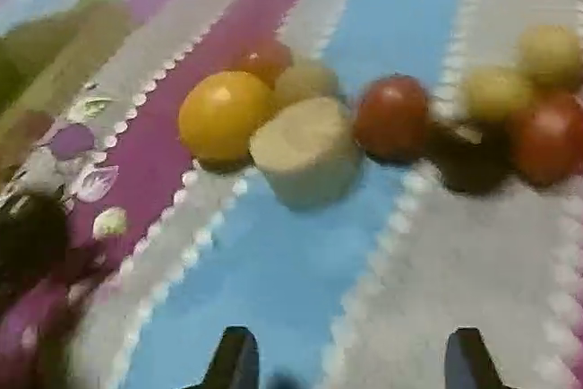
> Switching this landscape shot to portrait by rotating it 90 degrees to the right, is the red fruit @ (393, 118) below or above the pale chunk?
[A] above [B] below
[B]
> Interpolating halfway from the pale chunk toward the red fruit @ (393, 118), is the new point to the left or right of where you started?
[A] left [B] right
[B]
